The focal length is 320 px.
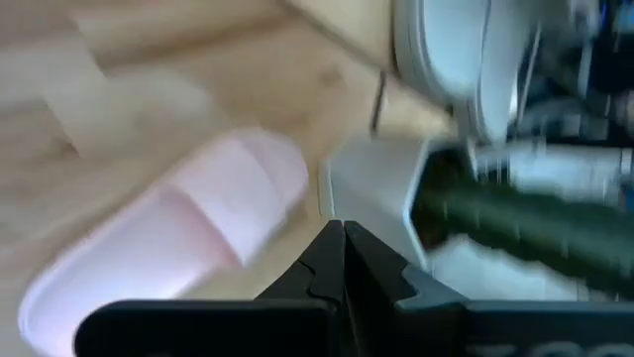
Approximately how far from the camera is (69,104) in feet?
0.74

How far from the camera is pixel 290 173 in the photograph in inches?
14.19

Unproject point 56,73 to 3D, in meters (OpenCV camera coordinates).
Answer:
(-0.181, -0.074, 0.219)

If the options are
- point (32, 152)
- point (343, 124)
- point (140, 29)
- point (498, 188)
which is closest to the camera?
point (32, 152)

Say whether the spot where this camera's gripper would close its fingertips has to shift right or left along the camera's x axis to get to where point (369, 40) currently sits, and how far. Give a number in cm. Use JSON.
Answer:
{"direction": "right", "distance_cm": 2.3}

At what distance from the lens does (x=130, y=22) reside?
242mm

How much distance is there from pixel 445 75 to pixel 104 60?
24.5 cm

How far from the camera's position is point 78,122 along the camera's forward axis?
0.757ft

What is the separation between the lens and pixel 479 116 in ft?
0.86

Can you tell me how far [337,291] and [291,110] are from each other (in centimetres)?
30.9

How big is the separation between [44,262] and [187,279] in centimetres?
10.9

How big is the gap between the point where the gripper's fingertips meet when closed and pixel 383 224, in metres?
0.22

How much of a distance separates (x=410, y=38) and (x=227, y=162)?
196 mm

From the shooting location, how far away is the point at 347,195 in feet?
1.17

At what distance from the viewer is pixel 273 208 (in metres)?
0.35

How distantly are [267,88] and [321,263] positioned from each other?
0.939 feet

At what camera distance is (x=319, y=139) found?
38.6 cm

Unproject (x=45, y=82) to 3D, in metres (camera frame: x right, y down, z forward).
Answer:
(-0.186, -0.067, 0.216)

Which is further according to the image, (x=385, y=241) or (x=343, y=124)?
(x=343, y=124)

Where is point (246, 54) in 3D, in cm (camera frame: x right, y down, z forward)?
(-7.0, -12.2, 30.8)

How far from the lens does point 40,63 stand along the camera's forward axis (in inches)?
8.38

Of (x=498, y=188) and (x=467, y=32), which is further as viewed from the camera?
(x=498, y=188)

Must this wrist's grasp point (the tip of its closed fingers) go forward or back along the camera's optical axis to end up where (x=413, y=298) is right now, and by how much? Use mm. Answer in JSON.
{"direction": "back", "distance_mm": 52}

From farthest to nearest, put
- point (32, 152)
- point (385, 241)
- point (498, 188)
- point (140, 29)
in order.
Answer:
point (385, 241)
point (498, 188)
point (140, 29)
point (32, 152)

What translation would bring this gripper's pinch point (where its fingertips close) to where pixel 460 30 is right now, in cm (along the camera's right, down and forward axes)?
(8.8, -12.4, 11.3)

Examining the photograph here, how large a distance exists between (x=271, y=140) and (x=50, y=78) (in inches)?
7.26

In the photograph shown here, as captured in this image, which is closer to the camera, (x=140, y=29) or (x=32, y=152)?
(x=32, y=152)
